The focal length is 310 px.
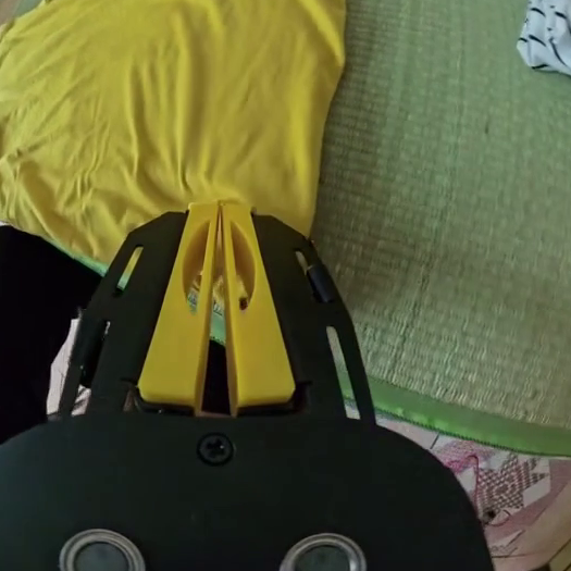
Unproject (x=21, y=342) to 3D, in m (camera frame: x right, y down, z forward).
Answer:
(-0.318, 0.091, 0.289)

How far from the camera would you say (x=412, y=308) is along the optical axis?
19.3 cm

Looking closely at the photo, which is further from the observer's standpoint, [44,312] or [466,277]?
[44,312]

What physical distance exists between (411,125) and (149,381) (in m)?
0.21

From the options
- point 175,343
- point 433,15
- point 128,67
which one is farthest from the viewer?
point 128,67

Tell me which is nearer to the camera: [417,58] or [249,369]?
[249,369]

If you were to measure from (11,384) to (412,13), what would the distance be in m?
0.57

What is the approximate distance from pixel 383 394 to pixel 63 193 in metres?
0.33

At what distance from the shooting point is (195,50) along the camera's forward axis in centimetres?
19.9

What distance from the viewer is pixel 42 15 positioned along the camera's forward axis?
0.800 feet

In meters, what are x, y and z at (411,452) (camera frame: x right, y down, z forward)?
(0.027, 0.035, 0.058)

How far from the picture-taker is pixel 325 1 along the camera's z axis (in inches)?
6.67

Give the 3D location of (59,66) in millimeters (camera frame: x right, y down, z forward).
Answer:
(-284, -271, 246)

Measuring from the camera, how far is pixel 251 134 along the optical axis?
7.47 inches

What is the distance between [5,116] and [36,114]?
3.74 inches

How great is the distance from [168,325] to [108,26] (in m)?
0.38

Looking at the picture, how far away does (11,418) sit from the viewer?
0.27 metres

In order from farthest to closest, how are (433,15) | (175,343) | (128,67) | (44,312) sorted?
(44,312), (128,67), (433,15), (175,343)

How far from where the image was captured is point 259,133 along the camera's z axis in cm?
18.9

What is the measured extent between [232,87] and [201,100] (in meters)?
0.03

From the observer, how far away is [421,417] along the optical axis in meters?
0.20

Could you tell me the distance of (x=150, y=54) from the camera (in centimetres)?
21.4
